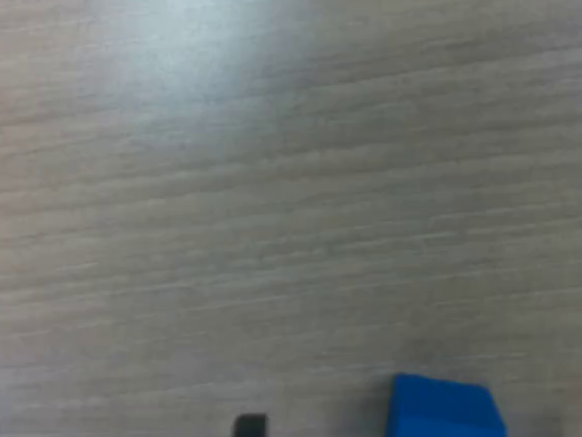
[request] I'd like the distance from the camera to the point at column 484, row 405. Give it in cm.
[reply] 15.5 centimeters
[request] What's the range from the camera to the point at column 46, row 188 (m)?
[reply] 0.176 meters
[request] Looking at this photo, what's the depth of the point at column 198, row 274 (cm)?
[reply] 17.3 centimeters
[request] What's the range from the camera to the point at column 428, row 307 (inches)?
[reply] 6.6 inches
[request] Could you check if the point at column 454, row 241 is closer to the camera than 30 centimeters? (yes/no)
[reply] yes
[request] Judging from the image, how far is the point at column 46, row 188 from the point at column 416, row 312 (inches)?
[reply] 4.2 inches
